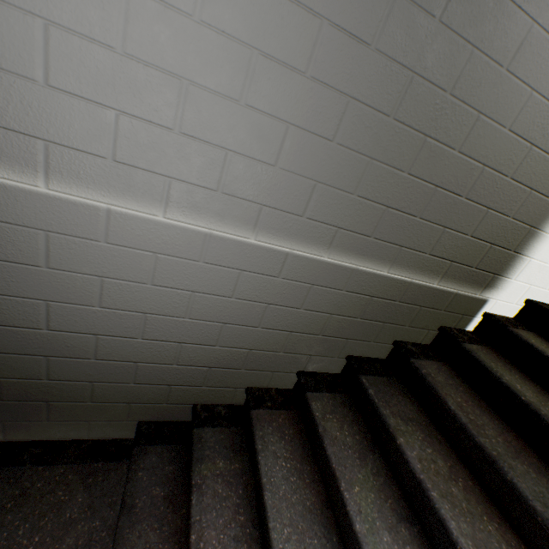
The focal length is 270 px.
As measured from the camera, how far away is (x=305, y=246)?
4.46ft

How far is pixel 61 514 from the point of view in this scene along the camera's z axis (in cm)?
137

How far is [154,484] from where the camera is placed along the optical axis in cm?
146

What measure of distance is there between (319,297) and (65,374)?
1390 millimetres

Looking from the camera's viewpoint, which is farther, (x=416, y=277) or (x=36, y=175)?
(x=416, y=277)

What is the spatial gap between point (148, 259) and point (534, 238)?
222cm

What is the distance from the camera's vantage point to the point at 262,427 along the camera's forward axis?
156 centimetres

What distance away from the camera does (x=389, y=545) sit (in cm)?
110

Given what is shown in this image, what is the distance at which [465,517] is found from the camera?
1.13 m

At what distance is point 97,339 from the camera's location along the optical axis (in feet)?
4.44

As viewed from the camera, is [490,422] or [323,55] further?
[490,422]

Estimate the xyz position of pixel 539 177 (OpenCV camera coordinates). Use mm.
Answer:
(1428, -519, 1477)

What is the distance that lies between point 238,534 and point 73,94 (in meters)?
1.87

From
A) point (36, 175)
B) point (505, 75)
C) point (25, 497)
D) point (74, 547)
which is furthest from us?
point (25, 497)

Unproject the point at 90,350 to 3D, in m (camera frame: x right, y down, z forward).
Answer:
(-0.92, 0.38, 1.38)

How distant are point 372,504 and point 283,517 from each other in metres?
0.40

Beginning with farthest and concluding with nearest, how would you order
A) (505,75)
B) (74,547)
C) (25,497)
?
(25,497) > (74,547) > (505,75)

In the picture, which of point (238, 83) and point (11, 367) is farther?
point (11, 367)

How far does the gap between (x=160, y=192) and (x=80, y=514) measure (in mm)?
1656

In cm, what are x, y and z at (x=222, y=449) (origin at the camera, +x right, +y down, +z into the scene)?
(-29, 99, 155)

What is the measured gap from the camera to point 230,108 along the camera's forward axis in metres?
1.00

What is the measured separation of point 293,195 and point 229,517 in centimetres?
153

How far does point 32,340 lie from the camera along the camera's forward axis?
1279 millimetres
